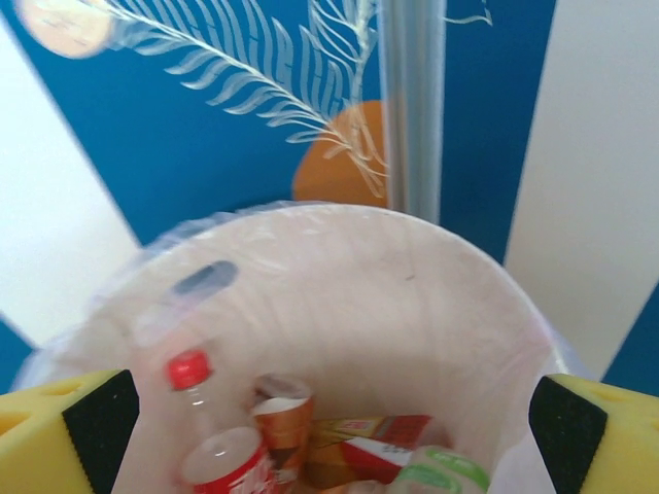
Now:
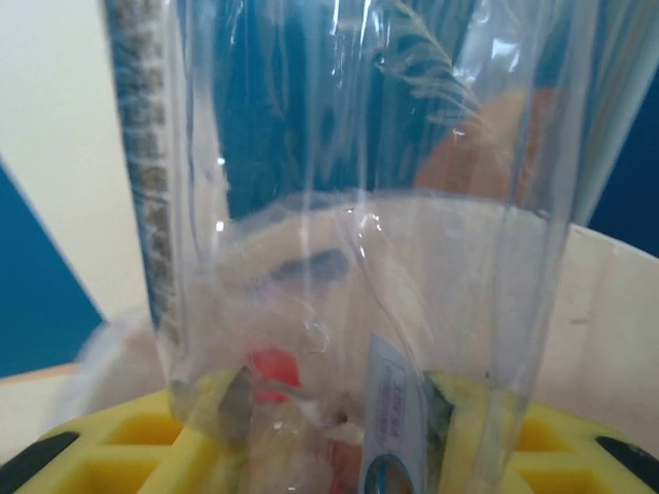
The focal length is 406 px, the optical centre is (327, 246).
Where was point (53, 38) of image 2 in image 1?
out of view
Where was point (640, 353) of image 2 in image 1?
[442, 290]
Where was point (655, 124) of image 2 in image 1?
[453, 118]
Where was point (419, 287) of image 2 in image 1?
[296, 276]
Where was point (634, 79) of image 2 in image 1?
[432, 87]
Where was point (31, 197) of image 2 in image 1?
out of view
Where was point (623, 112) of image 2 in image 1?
[434, 111]
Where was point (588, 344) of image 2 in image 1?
[417, 292]
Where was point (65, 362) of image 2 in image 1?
hidden
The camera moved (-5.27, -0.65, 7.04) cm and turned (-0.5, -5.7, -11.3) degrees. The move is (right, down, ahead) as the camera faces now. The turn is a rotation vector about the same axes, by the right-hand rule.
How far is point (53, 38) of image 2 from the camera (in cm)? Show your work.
In image 1: out of view, so can't triangulate
Depth by eye ≈ 20.8 cm
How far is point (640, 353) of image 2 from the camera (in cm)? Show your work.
In image 1: (442, 290)
Lens distortion: small
Corrected for the turn = (442, 290) rotated by (0.5, 5.7, 11.3) degrees = (476, 314)
Parallax in x = 476 − 640 = -164 px
Pixels from centre = 476 − 327 = 149 px
Depth = (focal length × move right − pixels from centre × move ahead) ÷ parallax = (406 × (-5.27) − 149 × 7.04) ÷ (-164) = (-2139.62 − 1048.96) ÷ (-164) = -3188.58 ÷ (-164) = 19.4 cm
